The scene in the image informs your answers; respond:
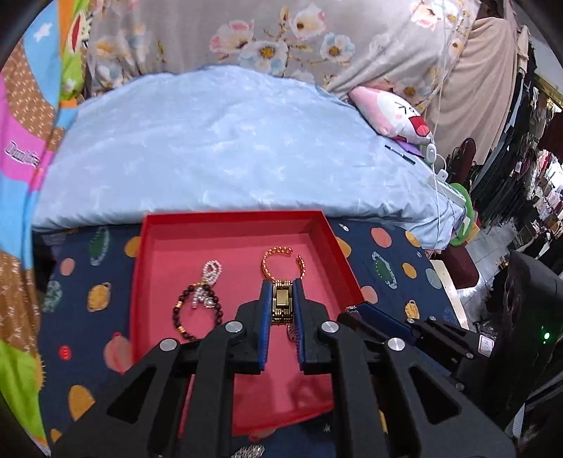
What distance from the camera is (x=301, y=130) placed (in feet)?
1.792

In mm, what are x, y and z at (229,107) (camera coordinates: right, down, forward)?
(-151, -349, 541)

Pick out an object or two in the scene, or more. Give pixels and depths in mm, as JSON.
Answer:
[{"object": "gold watch", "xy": [283, 303], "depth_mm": 115}]

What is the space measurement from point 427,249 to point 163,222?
59.5 centimetres

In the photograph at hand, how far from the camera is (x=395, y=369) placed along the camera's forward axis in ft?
0.166

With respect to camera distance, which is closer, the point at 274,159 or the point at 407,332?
the point at 407,332

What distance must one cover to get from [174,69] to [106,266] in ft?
2.988

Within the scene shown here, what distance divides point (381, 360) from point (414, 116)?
106.0 cm

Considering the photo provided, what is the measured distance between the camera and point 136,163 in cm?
29.8

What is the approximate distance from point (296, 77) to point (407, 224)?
0.851 meters

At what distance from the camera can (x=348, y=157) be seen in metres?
0.506

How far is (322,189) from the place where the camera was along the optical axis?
375mm

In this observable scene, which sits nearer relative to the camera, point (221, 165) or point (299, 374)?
point (299, 374)

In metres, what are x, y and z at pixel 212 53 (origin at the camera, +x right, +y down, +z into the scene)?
(-0.297, -0.753, 0.667)

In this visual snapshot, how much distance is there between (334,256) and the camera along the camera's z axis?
27.6 centimetres

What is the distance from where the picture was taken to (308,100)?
79.0 centimetres

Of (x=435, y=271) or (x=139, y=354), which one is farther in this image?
(x=435, y=271)

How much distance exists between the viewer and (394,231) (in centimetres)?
40.5
